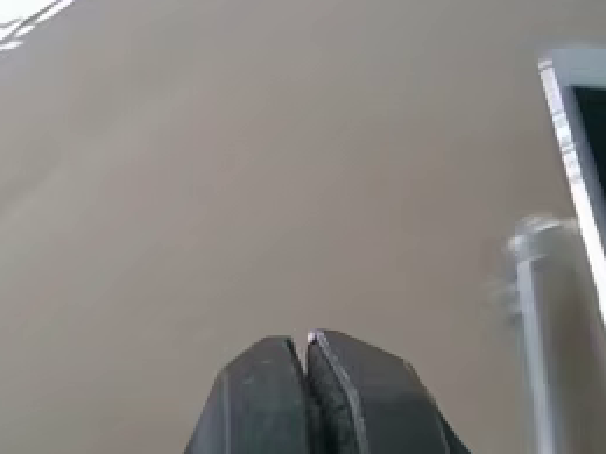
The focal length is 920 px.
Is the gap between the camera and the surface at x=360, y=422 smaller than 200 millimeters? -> yes
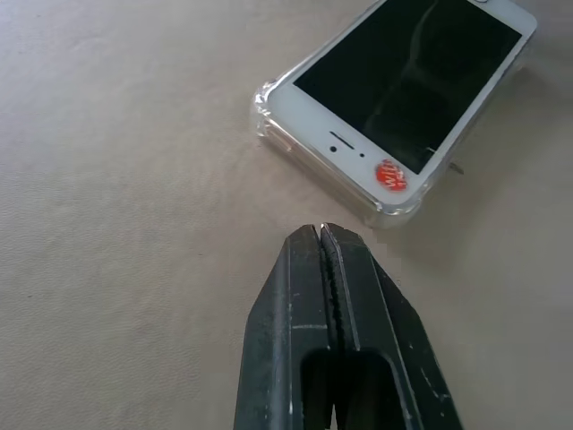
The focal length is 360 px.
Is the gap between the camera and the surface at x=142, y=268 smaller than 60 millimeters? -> no
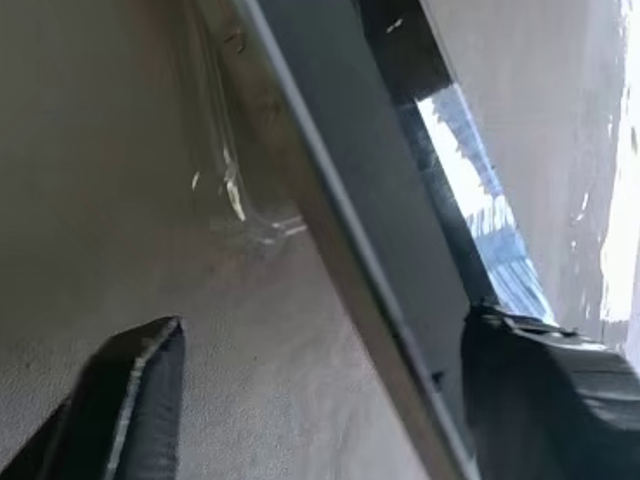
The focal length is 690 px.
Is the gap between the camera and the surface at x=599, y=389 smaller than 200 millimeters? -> yes
